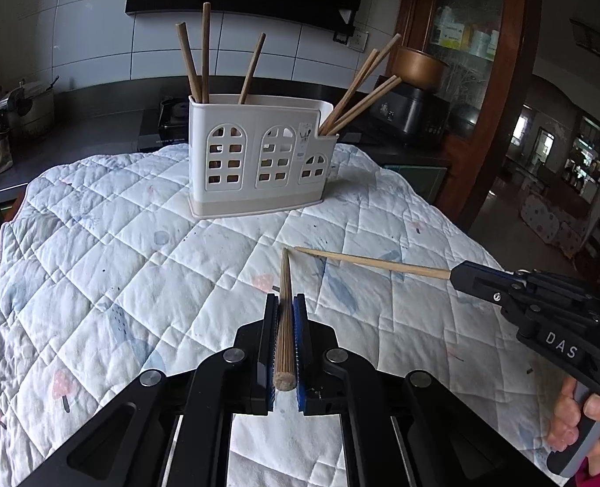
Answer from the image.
Which object has the greater depth, point <422, 441> or point <516, 219>? Tell me briefly.

point <516, 219>

Between point <472, 109> and point <462, 227>, which is at greater depth? Tell me briefly.

Point <462, 227> is deeper.

If I drew a straight line from point <472, 109> to point <162, 213>, how long would it be? No need to be exact. Tell me briefly.

Somewhere around 1239 mm.

Out of point <145, 208> and point <127, 380>, which is closer in? Tell me briefly.

Going with point <127, 380>.

the depth at point <162, 213>? No need to be exact. Tell me briefly.

About 314 mm.

For the log: distance between point <127, 380> and point <145, 208>? No need to be exact. Tell me briefly.

Roughly 236 mm in a straight line.

